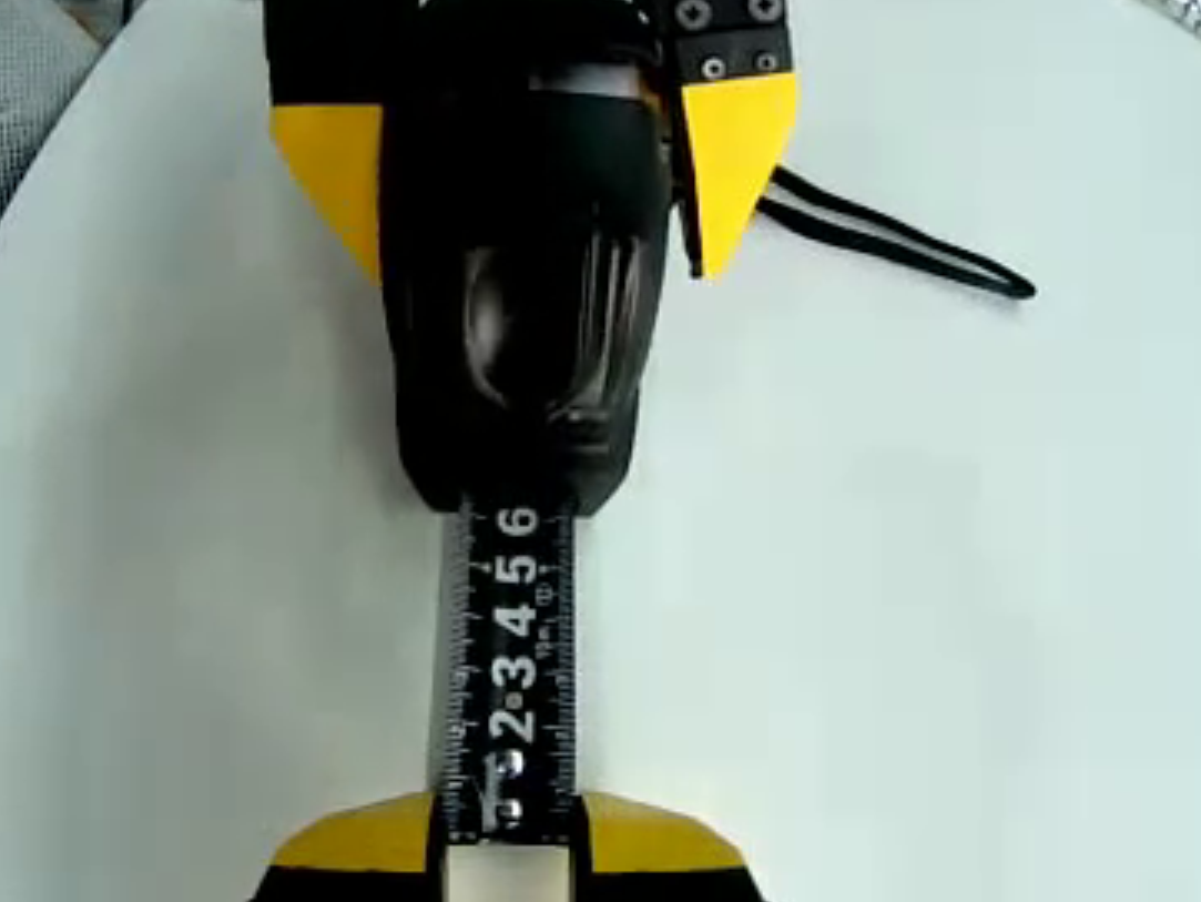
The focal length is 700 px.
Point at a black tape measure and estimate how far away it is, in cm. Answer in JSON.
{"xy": [507, 787], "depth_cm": 11.6}
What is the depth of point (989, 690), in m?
0.127
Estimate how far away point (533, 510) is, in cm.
13.5
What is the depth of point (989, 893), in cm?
10.8
